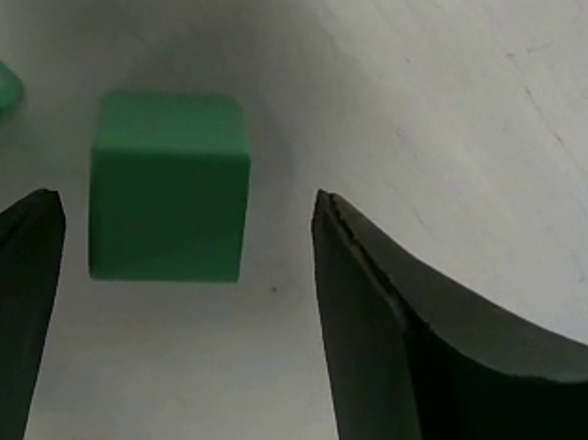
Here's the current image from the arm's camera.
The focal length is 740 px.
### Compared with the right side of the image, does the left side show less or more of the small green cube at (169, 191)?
more

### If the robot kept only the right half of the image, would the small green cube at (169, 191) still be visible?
no

